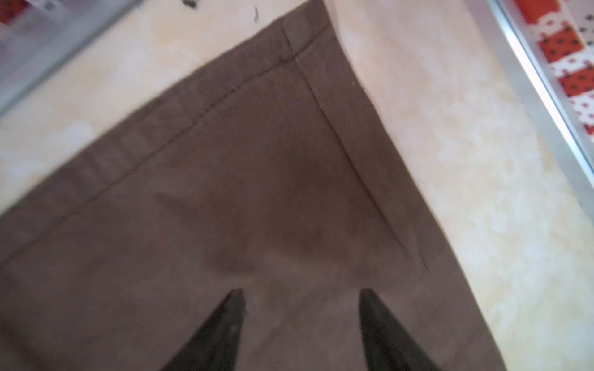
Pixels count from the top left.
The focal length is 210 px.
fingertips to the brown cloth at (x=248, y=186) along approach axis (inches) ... 1.3
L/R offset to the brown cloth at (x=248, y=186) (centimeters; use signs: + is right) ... -2.7
